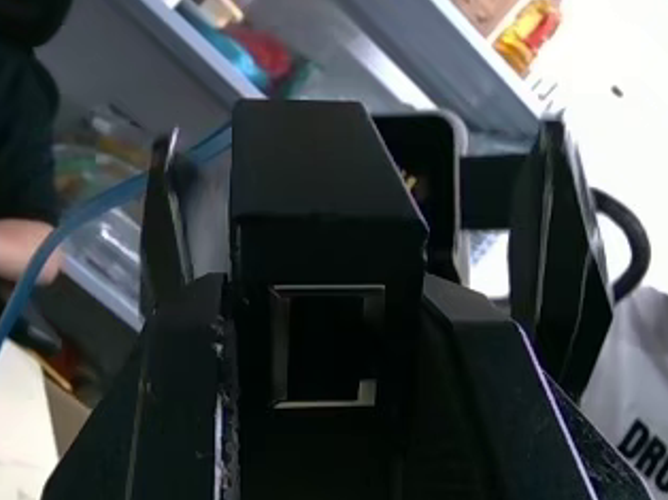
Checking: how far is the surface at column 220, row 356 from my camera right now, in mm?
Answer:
Along the camera's viewing axis, the surface at column 220, row 356 is 77 mm out.
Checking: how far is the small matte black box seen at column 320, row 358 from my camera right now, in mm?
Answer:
Along the camera's viewing axis, the small matte black box seen at column 320, row 358 is 94 mm out.
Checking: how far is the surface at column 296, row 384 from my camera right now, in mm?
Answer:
Along the camera's viewing axis, the surface at column 296, row 384 is 94 mm out.
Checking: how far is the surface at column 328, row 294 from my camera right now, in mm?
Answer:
Along the camera's viewing axis, the surface at column 328, row 294 is 91 mm out.
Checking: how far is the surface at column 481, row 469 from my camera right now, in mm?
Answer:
Along the camera's viewing axis, the surface at column 481, row 469 is 68 mm out.
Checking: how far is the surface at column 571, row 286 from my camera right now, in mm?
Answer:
Along the camera's viewing axis, the surface at column 571, row 286 is 145 mm out.
